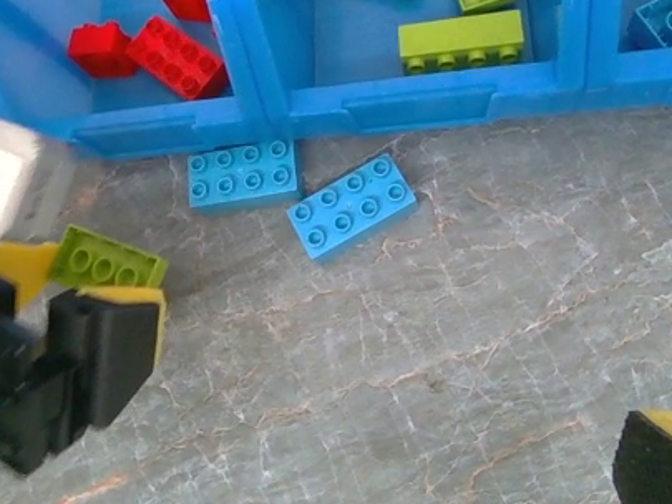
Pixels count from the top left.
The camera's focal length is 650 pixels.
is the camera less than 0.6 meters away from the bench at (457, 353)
Yes.
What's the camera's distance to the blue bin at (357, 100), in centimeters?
It's 31.8 centimeters away.
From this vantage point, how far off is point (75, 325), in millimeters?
Depth: 253 millimeters.
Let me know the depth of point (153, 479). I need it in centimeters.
Close to 35.6 centimeters.
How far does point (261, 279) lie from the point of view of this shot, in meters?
Approximately 0.367 meters.
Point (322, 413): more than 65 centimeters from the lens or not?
No.
